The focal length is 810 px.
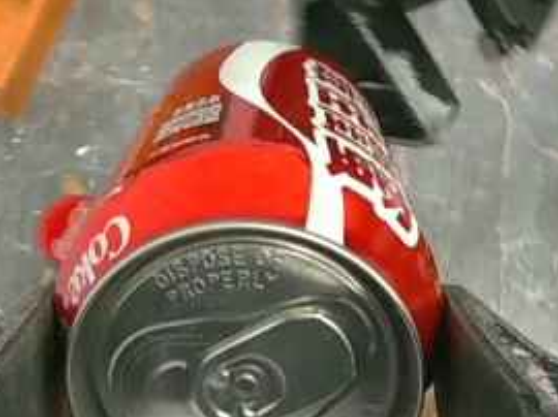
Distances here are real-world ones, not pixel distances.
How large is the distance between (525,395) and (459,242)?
0.460 m

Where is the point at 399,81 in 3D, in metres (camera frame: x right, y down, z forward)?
(0.037, -0.039, 0.249)

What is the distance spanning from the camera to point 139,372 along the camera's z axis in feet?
0.403

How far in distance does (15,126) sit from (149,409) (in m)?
0.466

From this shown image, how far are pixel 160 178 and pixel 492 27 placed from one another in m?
0.167

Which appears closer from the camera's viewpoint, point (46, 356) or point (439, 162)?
point (46, 356)

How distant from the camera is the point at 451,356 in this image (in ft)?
0.410

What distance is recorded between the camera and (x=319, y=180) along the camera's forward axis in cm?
12.2

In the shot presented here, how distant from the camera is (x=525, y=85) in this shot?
587 mm

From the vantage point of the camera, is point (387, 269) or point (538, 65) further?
point (538, 65)

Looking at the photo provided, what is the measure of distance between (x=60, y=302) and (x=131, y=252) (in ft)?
0.072

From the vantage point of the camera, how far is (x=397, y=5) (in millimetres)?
247

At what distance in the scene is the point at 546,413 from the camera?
8.7cm

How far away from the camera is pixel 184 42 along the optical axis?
1.912ft

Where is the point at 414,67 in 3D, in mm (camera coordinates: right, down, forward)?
(42, -44, 253)

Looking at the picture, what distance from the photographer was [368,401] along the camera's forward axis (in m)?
0.124

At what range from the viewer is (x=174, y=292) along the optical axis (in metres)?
0.117

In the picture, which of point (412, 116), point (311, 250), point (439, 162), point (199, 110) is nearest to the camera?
point (311, 250)

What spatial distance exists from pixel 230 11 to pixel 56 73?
134 mm

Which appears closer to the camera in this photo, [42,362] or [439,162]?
[42,362]

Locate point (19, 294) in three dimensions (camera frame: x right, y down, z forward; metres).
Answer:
(-0.166, 0.055, 0.514)

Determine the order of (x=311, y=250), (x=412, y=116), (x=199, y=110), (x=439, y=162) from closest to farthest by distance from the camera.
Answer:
(x=311, y=250) → (x=199, y=110) → (x=412, y=116) → (x=439, y=162)
